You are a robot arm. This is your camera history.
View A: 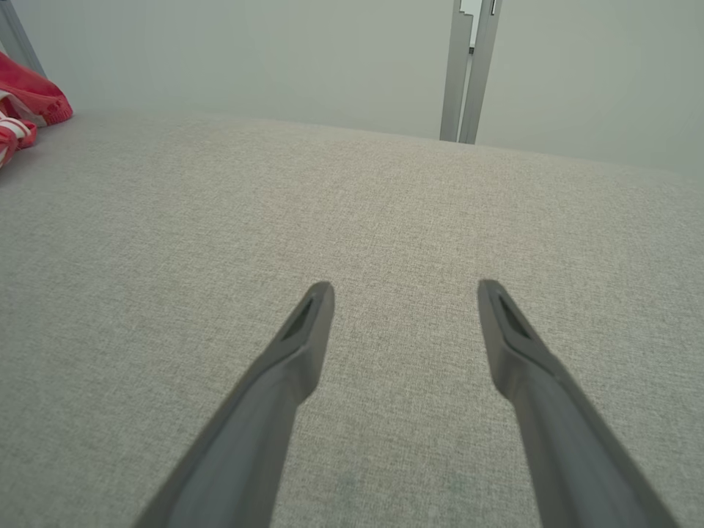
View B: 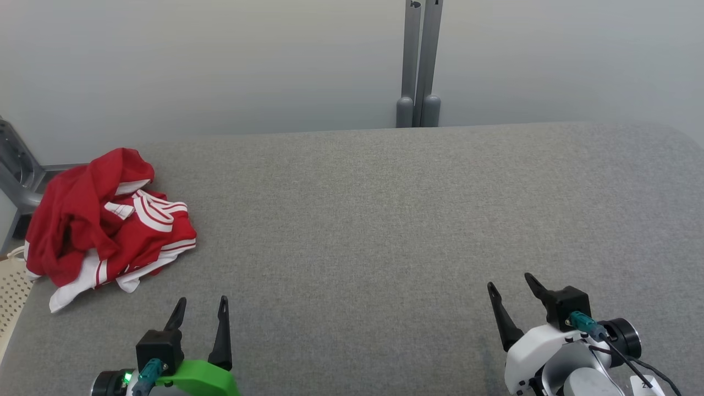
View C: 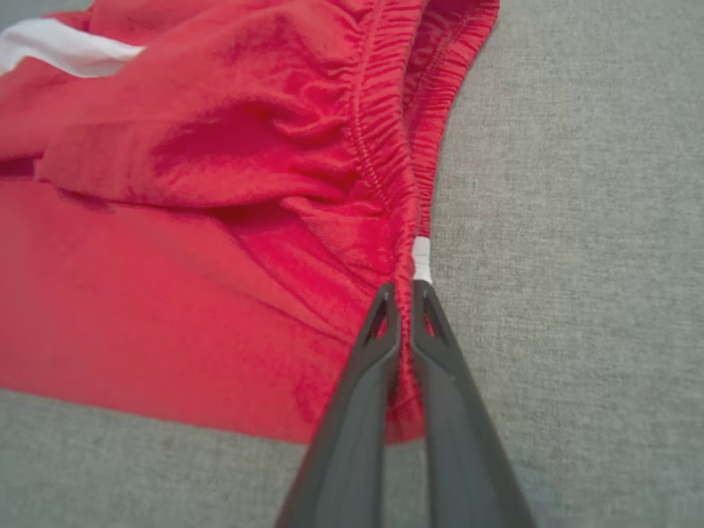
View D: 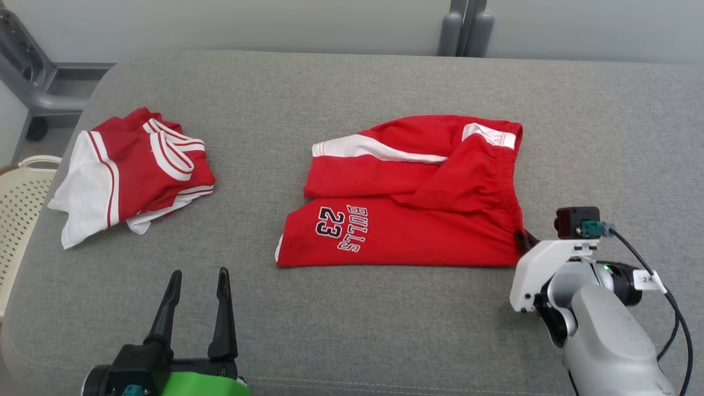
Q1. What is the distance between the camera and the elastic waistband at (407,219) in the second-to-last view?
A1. 11.2 centimetres.

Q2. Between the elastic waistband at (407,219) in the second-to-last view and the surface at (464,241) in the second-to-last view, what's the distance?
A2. 2.6 centimetres.

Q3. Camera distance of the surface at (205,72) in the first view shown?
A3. 79.3 centimetres.

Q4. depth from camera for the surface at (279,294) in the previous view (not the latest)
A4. 12.1 centimetres.

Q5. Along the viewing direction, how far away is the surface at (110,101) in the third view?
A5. 12.9 centimetres.

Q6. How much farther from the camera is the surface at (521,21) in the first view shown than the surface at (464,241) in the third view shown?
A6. 43.9 centimetres.

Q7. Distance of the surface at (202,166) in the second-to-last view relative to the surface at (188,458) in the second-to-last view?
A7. 9.6 centimetres.

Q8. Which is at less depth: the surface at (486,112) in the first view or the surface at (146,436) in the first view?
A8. The surface at (146,436) in the first view.

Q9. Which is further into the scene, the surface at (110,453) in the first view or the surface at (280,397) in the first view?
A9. The surface at (110,453) in the first view.

